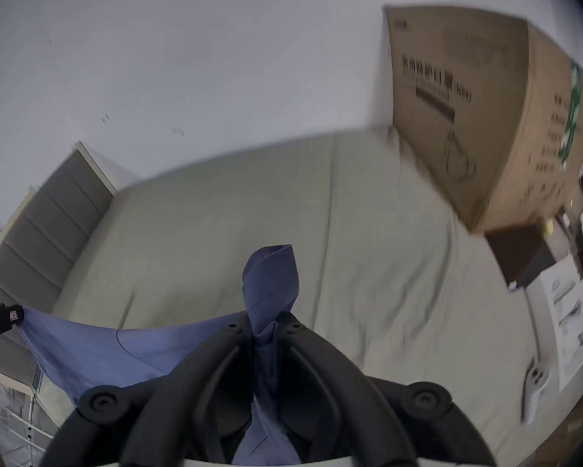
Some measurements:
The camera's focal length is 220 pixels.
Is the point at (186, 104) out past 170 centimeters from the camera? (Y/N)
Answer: N
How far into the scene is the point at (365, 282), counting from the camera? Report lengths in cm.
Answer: It's 43.0 centimeters away.
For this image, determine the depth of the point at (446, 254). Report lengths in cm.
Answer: Around 42.5 centimeters.
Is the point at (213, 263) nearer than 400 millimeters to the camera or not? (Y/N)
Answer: N
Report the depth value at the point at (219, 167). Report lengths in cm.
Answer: The camera is 82.5 centimeters from the point at (219, 167).
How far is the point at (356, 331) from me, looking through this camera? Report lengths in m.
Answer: Roughly 0.373 meters from the viewpoint.
